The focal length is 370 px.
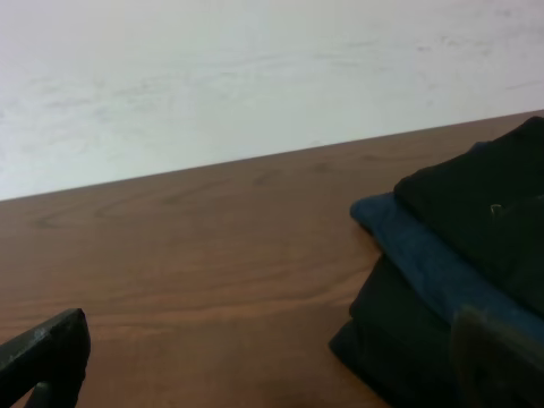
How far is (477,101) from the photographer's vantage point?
2.001ft

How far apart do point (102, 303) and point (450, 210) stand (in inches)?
13.48

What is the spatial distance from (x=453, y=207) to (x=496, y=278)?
8.2 centimetres

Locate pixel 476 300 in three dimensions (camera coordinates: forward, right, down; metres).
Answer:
(0.261, 0.145, 0.069)

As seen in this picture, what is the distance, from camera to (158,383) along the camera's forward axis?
278mm

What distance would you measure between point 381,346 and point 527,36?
56.4 centimetres

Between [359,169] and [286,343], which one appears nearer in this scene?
[286,343]

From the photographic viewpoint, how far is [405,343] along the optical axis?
0.264m

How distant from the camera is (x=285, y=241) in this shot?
0.408 m

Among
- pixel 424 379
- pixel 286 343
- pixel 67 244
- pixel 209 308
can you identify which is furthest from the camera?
pixel 67 244

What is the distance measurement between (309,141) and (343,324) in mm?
370

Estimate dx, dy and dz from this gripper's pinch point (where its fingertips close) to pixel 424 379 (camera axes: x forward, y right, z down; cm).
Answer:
(14.7, 10.2, 8.1)

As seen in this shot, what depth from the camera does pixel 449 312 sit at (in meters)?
0.271

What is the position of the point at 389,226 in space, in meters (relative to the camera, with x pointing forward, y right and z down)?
(0.355, 0.113, 0.021)

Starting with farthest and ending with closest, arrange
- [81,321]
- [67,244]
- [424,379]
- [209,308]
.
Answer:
[67,244]
[209,308]
[424,379]
[81,321]

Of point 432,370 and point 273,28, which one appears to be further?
point 273,28

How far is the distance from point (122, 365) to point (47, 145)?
42.5 centimetres

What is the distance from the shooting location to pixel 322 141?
0.611 metres

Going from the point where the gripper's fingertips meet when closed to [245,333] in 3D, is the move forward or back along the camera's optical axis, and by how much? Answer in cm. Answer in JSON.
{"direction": "forward", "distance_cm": 21.3}

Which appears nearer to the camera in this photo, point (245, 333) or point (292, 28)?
point (245, 333)

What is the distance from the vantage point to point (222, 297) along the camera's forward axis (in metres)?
0.347

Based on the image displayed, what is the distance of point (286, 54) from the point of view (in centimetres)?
53.7

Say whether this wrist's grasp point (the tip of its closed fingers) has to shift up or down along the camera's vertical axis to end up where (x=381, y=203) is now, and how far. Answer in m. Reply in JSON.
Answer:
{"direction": "up", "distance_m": 0.035}

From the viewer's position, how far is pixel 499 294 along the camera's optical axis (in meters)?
0.258

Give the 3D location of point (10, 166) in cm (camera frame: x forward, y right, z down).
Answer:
(58.4, -42.4, -6.2)

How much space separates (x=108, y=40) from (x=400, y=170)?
0.443m

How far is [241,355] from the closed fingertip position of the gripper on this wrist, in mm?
213
